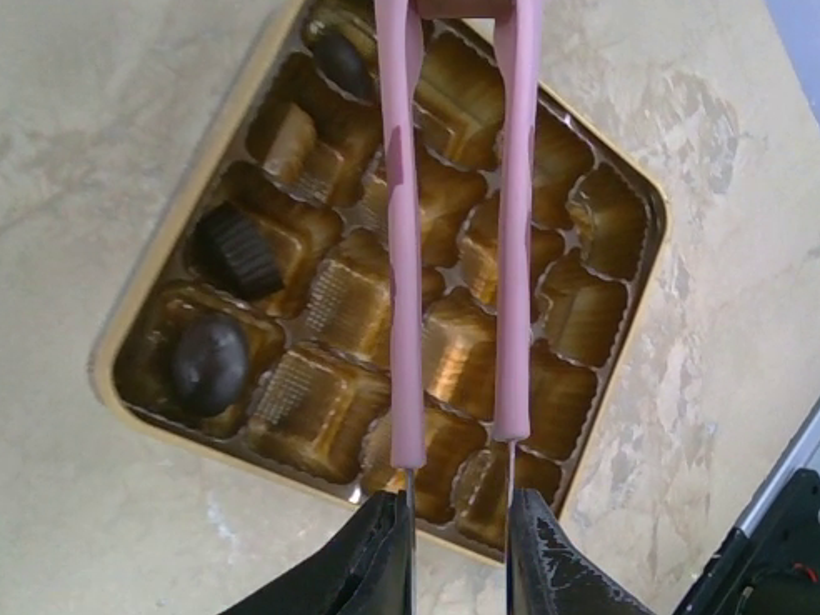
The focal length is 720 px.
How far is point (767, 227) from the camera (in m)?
0.455
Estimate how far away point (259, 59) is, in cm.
22.5
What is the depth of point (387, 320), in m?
0.296
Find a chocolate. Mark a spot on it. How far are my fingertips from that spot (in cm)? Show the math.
Where the fingertips would meet: pixel (461, 506), depth ≈ 14.8 cm
Chocolate: pixel (210, 349), depth ≈ 24.5 cm
Forward = object depth − fingertip depth = 24.5 − 14.8 = 9.7 cm
Right of the fingertips ≈ -9.1 cm
Down from the fingertips ≈ -3.7 cm
Distance = √(forward² + right² + down²) = √(9.7² + (-9.1)² + (-3.7)²) = 13.8 cm
